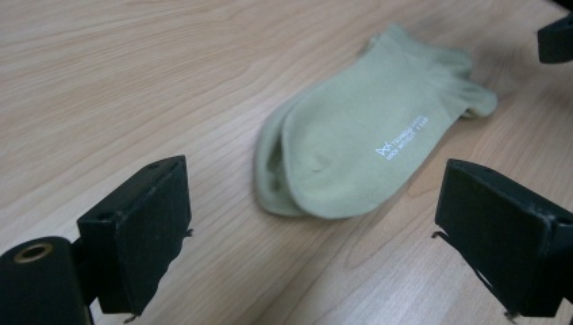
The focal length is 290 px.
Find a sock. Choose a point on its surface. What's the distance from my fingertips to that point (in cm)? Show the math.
Where the fingertips would meet: at (313, 179), depth ≈ 11.2 cm
Sock: at (349, 138), depth ≈ 17.2 cm
Forward = object depth - fingertip depth = 17.2 - 11.2 = 6.0 cm
Right of the fingertips ≈ 2.7 cm
Down from the fingertips ≈ -2.0 cm
Distance = √(forward² + right² + down²) = √(6.0² + 2.7² + (-2.0)²) = 6.9 cm
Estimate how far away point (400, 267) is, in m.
0.143
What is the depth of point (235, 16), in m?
0.223
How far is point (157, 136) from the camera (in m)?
0.156
